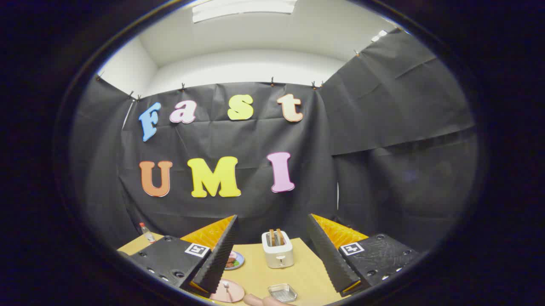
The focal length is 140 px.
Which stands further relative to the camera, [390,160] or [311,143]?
[311,143]

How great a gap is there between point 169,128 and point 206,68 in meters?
0.875

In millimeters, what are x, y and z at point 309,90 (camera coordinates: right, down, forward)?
(316, -708, 1133)

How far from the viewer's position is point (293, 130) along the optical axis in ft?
3.390

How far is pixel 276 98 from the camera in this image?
1.097 m

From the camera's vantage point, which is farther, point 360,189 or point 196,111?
point 196,111

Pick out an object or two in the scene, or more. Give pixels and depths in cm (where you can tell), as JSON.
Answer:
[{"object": "pink plate", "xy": [234, 294]}, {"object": "tan table", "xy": [306, 267]}, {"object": "small bottle", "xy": [147, 233]}, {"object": "small square metal holder", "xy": [282, 292]}, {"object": "white toaster", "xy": [278, 249], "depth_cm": 43.7}]

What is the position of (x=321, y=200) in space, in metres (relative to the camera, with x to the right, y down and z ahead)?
(0.330, 0.375, 0.923)

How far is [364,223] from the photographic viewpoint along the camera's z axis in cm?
62.1

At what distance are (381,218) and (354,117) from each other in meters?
0.732

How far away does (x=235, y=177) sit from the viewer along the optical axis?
2.847ft

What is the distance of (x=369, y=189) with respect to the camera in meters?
0.648

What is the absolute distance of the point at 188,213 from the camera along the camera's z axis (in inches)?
28.20

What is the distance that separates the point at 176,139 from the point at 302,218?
3.744 feet

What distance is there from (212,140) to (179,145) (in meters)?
0.266

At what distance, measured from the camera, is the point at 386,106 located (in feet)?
1.608

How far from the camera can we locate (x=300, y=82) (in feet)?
3.890
